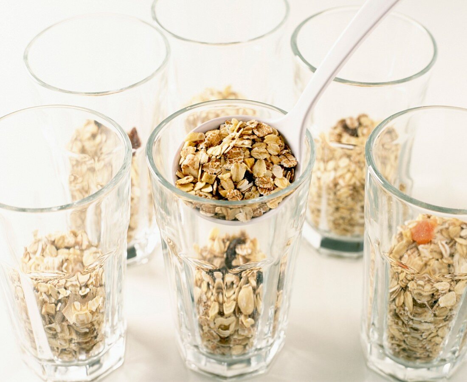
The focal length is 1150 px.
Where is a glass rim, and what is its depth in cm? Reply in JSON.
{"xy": [215, 201], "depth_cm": 56.6}
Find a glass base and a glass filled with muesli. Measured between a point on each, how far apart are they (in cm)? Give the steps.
Glass base: pixel (231, 363), depth ≈ 64.6 cm
Glass filled with muesli: pixel (228, 232), depth ≈ 60.9 cm
Offset in the image plane ≈ 7.5 cm
Depth offset = 64.6 - 60.9 = 3.7 cm
Straight-line distance = √(offset in the image plane² + depth offset²) = √(7.5² + 3.7²) = 8.4 cm
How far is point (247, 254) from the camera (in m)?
0.610
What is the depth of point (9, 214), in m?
0.576
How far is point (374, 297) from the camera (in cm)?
63.6
